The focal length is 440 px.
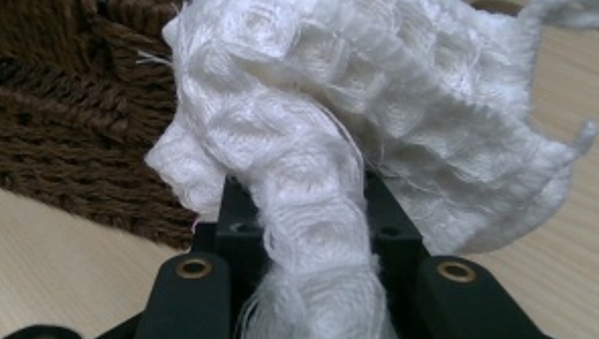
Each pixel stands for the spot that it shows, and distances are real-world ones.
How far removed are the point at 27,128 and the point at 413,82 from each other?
0.521ft

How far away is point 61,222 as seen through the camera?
0.209 meters

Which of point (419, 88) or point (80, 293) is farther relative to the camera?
point (80, 293)

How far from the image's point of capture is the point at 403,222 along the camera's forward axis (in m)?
0.082

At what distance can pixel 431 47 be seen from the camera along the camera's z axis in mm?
84

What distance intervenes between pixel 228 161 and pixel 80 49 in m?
0.072

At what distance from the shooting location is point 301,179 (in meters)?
0.079

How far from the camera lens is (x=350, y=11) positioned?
77 millimetres

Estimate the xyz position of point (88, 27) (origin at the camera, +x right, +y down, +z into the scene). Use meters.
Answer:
(-0.060, -0.040, 0.119)

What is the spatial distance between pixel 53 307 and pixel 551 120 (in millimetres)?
289

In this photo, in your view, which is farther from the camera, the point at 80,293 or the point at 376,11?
the point at 80,293

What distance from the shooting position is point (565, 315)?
198 millimetres

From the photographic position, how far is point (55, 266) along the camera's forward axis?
7.60 inches

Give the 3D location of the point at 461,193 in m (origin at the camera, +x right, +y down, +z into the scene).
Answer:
(0.034, 0.005, 0.097)

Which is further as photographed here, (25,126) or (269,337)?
(25,126)

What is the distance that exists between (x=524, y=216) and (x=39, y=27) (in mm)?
137

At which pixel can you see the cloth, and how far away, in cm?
(354, 106), 8.4 cm

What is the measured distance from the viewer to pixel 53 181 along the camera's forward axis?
0.636ft
